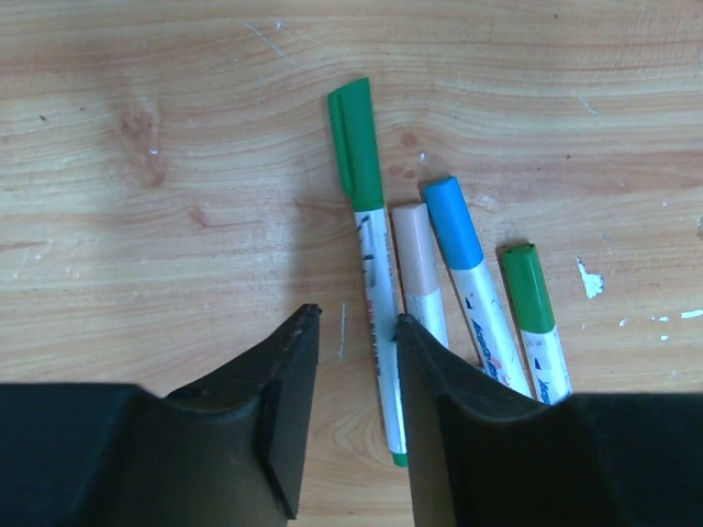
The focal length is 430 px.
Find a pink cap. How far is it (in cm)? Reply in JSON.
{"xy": [413, 236], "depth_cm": 14.5}
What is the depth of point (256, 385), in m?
0.081
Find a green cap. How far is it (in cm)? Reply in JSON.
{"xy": [349, 101], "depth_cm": 13.0}
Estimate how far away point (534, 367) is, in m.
0.157
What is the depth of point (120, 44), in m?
0.139
